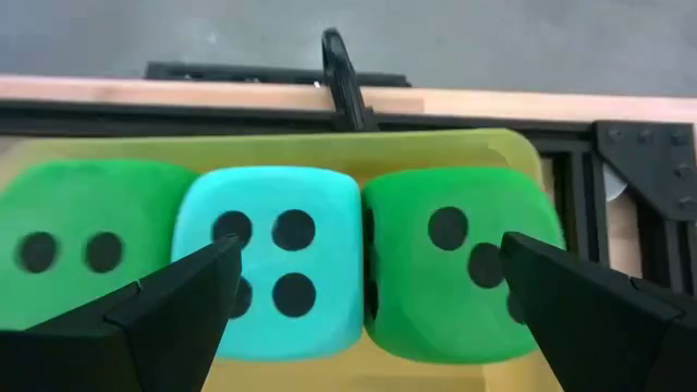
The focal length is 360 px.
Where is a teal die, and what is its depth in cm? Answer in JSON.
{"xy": [272, 261], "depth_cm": 14.3}
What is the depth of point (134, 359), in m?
0.061
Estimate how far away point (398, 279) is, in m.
0.137
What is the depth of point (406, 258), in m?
0.138
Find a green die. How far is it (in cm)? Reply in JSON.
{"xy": [83, 261], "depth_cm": 14.3}
